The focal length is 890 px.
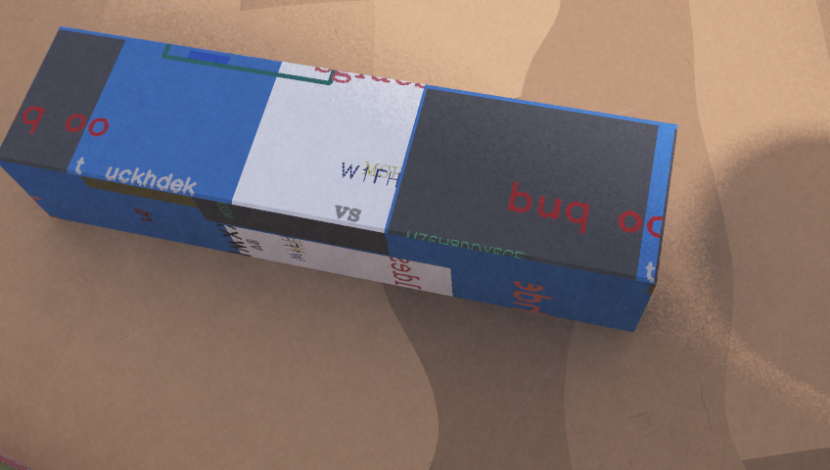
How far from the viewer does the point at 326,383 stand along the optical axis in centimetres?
24.8

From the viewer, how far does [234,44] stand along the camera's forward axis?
301 millimetres

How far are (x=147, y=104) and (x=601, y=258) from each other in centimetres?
13.1

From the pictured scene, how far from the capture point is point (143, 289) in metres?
0.264

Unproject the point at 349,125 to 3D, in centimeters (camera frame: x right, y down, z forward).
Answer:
(-1.8, -2.9, 24.0)

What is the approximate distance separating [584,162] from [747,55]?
92 millimetres

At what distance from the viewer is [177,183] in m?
0.236

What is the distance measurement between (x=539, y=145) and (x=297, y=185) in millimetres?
64

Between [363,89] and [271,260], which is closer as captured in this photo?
[363,89]

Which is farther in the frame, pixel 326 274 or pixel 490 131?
pixel 326 274

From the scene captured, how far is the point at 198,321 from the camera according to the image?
259mm

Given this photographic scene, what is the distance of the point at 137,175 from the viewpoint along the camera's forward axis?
238 mm

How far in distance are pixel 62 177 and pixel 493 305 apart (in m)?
0.125

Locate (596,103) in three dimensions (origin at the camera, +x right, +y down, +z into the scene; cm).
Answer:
(5.7, -4.2, 28.1)

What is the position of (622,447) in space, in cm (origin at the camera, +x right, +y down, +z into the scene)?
(5.5, 5.6, 23.5)

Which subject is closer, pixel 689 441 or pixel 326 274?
pixel 689 441

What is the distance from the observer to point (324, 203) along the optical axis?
9.07 inches

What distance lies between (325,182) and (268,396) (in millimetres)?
63

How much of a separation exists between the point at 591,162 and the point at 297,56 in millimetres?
116

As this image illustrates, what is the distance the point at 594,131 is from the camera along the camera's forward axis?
234 mm

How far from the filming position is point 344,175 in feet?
0.766
